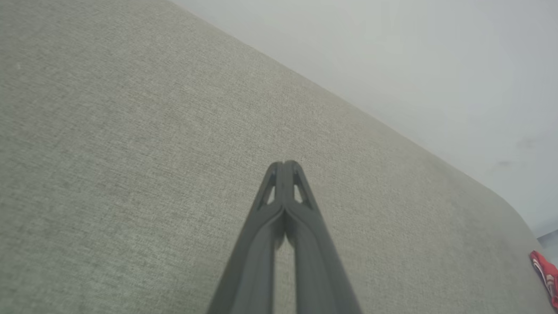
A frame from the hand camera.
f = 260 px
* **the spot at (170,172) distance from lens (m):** 0.198
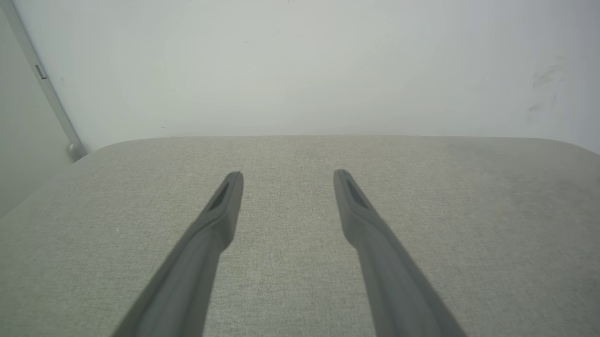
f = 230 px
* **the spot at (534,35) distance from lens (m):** 0.565
